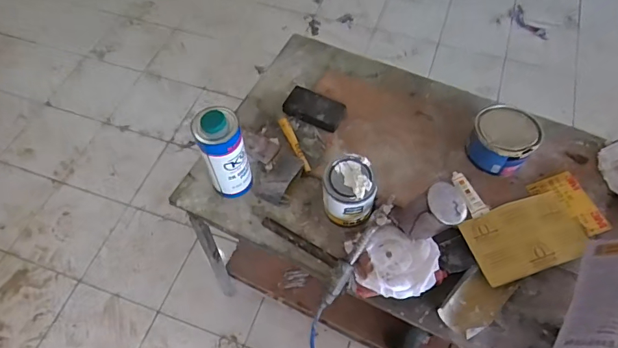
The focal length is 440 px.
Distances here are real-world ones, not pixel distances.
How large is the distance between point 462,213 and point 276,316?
32.92 inches

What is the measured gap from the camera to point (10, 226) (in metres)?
1.690

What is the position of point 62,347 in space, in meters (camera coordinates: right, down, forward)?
(-0.795, 0.561, 1.409)

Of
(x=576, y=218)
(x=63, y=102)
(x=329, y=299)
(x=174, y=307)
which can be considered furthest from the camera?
(x=63, y=102)

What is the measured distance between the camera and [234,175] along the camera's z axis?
2.861 ft

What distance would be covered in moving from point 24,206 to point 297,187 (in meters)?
1.372

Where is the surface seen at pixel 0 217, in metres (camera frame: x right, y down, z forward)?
(-1.212, 0.170, 1.717)

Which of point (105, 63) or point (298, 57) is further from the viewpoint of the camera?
point (105, 63)

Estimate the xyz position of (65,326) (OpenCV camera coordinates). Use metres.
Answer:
(-0.809, 0.505, 1.449)

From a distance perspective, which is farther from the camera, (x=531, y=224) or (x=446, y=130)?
(x=446, y=130)

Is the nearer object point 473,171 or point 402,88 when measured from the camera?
point 473,171

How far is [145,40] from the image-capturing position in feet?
7.813

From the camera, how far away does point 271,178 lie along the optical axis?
0.960 m

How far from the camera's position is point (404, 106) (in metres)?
1.089

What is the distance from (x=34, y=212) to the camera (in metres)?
1.726

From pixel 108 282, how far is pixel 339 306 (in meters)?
0.822

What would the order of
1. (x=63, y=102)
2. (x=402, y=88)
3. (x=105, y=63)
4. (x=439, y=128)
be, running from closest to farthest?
(x=439, y=128), (x=402, y=88), (x=63, y=102), (x=105, y=63)

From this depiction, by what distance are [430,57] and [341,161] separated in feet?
5.773

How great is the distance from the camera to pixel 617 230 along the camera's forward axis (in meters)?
0.892

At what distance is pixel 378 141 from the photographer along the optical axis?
40.05 inches

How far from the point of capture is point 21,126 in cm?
196.3

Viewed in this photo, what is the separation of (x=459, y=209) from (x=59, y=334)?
4.465ft

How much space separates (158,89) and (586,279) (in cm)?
198.5
